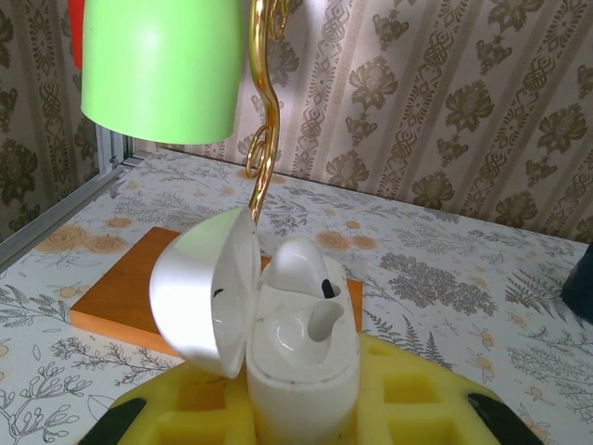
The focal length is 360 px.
Edge to edge, the lid at column 205, row 278 spans 21mm.
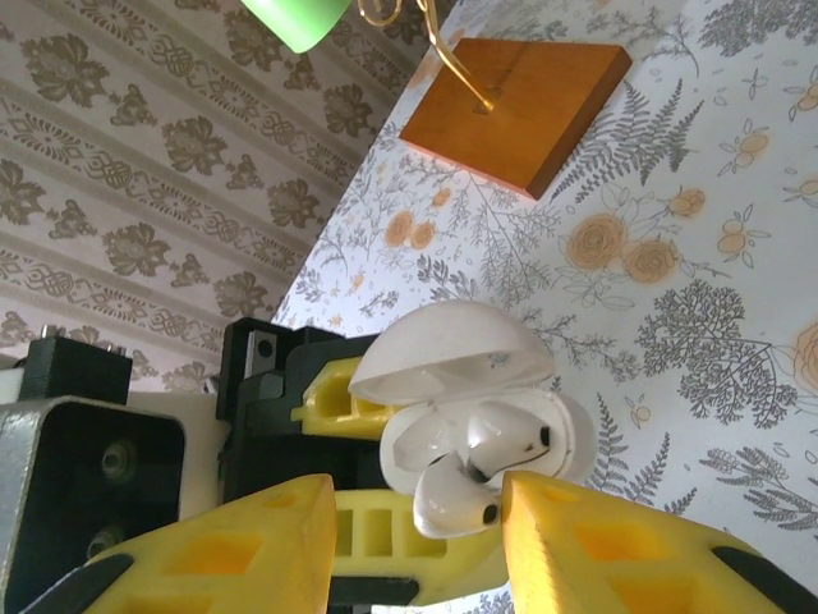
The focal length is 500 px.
Edge to edge, the tiny white earbud at column 453, row 505 spans 15mm.
